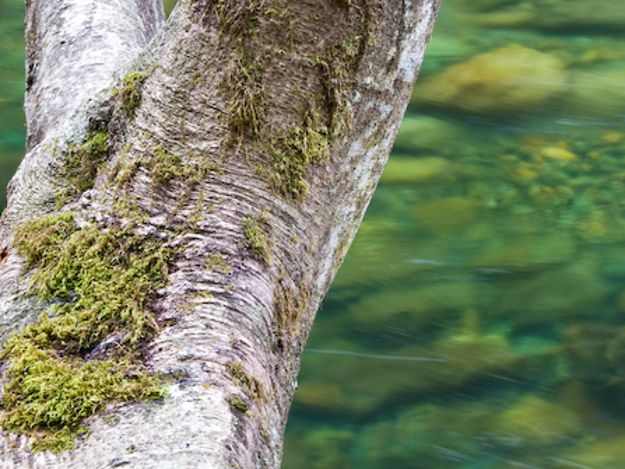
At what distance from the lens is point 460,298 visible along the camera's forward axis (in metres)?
4.60

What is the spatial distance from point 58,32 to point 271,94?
920 millimetres

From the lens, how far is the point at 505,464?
3.77m

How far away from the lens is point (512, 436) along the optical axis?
12.7 feet

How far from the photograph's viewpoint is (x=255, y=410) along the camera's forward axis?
1.30 m

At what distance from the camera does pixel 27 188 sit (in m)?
1.74

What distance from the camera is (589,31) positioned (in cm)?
657

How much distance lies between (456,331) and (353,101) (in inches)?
116

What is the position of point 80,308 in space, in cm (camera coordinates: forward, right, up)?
(140, -30, -10)

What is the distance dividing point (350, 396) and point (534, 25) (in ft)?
11.4

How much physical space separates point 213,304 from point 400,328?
3.11 metres

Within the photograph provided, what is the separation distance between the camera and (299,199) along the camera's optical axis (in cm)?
159

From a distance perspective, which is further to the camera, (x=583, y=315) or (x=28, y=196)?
(x=583, y=315)

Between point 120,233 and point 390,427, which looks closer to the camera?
point 120,233

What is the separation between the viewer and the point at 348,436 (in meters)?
3.86

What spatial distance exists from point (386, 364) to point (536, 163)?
5.58 ft

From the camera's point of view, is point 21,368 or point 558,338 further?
point 558,338

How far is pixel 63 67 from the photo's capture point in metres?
2.14

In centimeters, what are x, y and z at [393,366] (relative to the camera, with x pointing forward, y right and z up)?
(420, 32, -52)

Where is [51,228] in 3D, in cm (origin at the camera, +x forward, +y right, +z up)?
(152, -37, 1)

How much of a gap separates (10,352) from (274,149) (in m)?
0.46

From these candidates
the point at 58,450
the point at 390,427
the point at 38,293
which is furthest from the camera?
the point at 390,427

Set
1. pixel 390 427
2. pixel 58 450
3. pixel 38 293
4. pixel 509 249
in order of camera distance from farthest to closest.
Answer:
pixel 509 249 > pixel 390 427 > pixel 38 293 > pixel 58 450
